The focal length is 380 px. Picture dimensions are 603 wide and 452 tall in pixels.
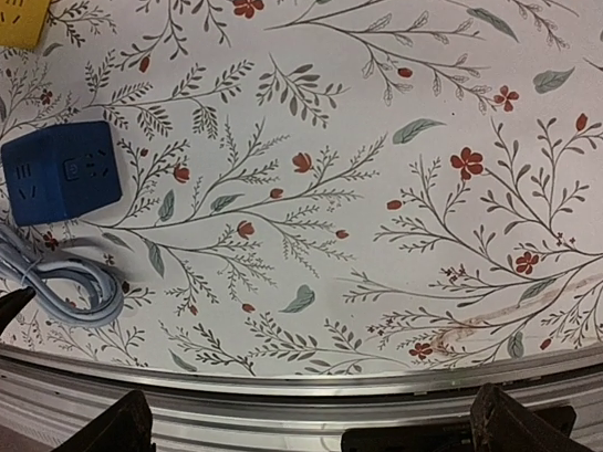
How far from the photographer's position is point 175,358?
0.938 ft

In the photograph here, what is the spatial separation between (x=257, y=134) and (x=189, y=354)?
7.05 inches

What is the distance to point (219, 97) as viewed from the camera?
0.221m

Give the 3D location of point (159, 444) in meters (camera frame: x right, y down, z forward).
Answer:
(-0.146, 0.225, 0.326)

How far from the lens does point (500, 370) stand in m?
0.246

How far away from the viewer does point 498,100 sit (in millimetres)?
190

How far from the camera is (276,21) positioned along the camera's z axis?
202 millimetres

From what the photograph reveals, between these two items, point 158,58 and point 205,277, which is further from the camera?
point 205,277

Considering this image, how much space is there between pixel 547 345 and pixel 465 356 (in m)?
0.064

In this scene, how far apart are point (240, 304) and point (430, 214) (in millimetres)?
141

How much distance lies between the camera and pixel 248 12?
7.98 inches

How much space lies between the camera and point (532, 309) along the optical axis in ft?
0.722

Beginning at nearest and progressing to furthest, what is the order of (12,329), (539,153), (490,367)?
(539,153), (490,367), (12,329)

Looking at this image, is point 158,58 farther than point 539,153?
Yes

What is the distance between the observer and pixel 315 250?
0.776 ft

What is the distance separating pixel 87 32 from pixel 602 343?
0.455 meters

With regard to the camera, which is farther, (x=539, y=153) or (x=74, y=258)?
(x=74, y=258)

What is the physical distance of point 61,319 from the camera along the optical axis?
0.250m

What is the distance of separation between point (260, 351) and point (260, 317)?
0.098 feet

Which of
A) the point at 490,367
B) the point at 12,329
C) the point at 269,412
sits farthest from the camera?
the point at 12,329

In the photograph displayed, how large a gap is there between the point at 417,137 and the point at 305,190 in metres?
0.073

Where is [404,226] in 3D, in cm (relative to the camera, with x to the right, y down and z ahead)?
(6.2, 0.0, 22.2)

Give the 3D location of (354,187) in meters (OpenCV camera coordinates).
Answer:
(0.031, -0.023, 0.221)
